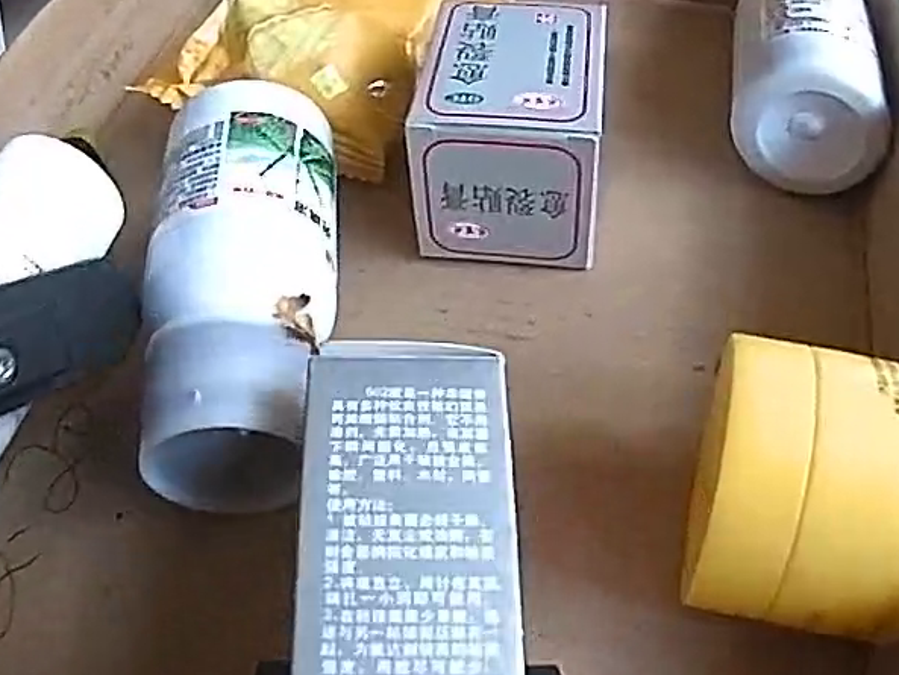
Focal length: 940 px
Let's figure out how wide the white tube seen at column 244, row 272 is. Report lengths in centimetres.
about 3.2 cm
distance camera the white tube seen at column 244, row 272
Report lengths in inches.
about 5.7 in
